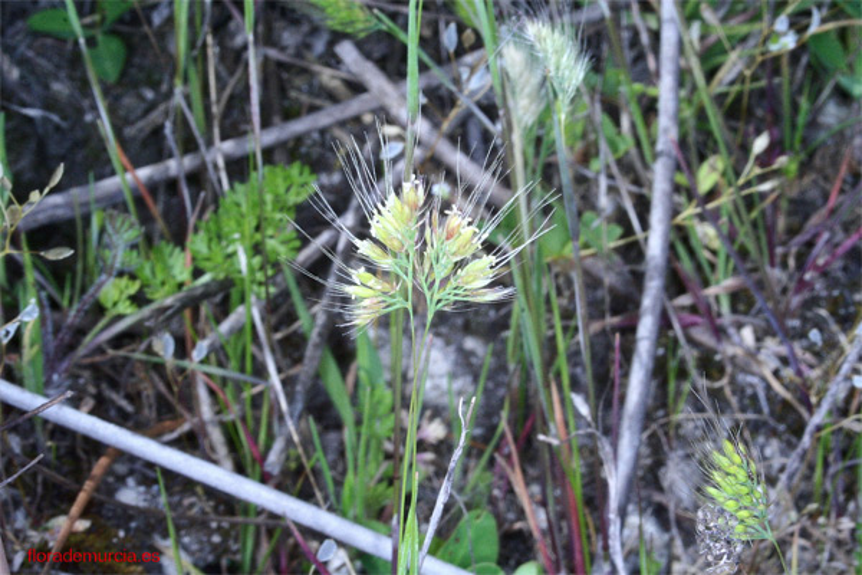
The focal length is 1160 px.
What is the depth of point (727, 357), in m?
0.27
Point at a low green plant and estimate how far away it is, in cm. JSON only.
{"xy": [220, 243], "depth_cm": 25.3}
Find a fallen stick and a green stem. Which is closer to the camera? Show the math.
Fallen stick: pixel (196, 158), depth ≈ 27.3 cm
Green stem: pixel (576, 245), depth ≈ 22.5 cm
Depths: 22.5 < 27.3
Closer: green stem
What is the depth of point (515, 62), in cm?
23.3
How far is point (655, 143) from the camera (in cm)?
27.8
